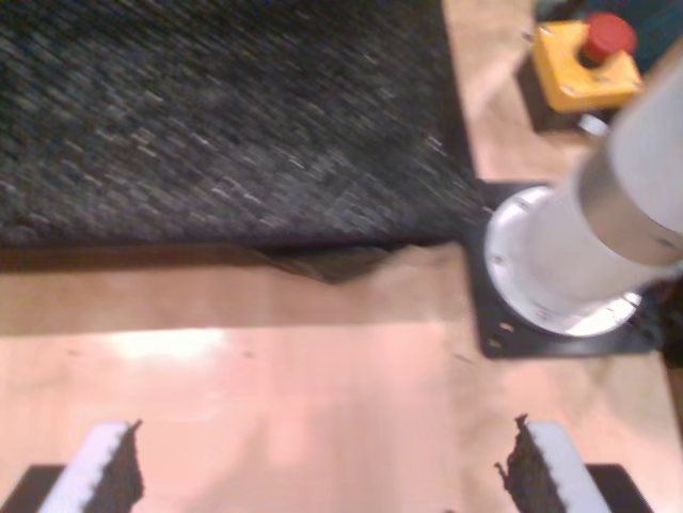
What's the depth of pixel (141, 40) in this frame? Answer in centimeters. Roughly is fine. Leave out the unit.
43
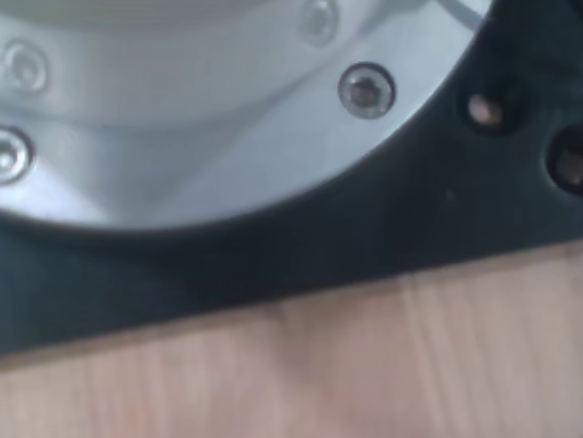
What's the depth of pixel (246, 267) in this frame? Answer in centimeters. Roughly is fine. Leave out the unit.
17
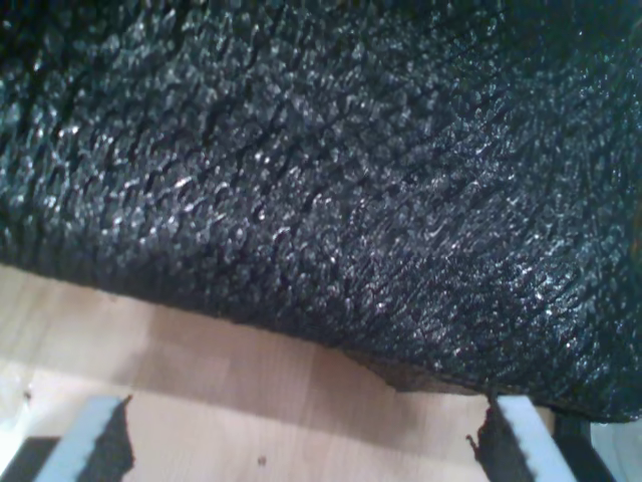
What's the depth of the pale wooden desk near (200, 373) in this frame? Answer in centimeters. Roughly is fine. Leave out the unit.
30
